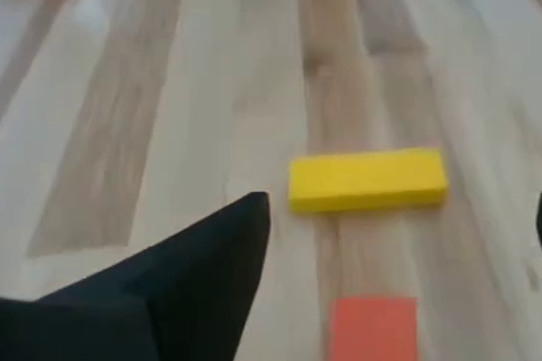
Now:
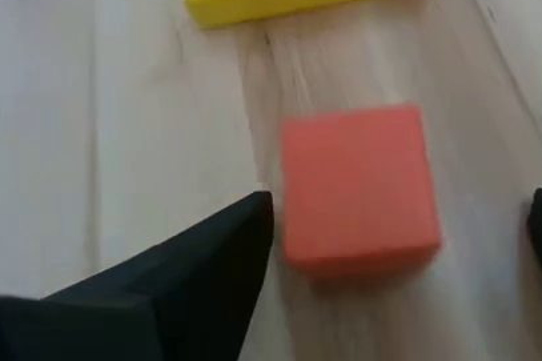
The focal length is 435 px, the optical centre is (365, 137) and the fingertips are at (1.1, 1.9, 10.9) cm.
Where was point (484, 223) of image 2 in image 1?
out of view
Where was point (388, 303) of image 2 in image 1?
out of view
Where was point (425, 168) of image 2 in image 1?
[415, 346]
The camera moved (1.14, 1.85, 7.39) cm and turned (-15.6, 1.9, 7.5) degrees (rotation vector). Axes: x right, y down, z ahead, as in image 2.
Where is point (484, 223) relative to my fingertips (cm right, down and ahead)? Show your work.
In image 1: out of view, so can't triangulate
Depth by eye ≈ 10.9 cm
Right of the camera = (x - centre x) · depth / focal length = (484 - 365) · 10.9 / 435 = 3.0 cm
Down from the camera = (y - centre y) · depth / focal length = (223 - 137) · 10.9 / 435 = 2.2 cm
From the fingertips = (right, down, depth) - fingertips = (3.0, 2.2, 10.9) - (1.1, 1.9, 10.9) = (1.9, 0.3, 0.0) cm
Would closing now pinch that exact spot? yes
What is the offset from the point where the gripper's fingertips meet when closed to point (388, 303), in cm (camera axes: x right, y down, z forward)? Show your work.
In image 1: out of view, so can't triangulate
Depth by eye ≈ 10.3 cm
Right of the camera = (x - centre x) · depth / focal length = (388 - 365) · 10.3 / 435 = 0.5 cm
Down from the camera = (y - centre y) · depth / focal length = (303 - 137) · 10.3 / 435 = 3.9 cm
From the fingertips = (right, down, depth) - fingertips = (0.5, 3.9, 10.3) - (1.1, 1.9, 10.9) = (-0.6, 2.0, -0.6) cm
Would closing now pinch that exact spot? maybe
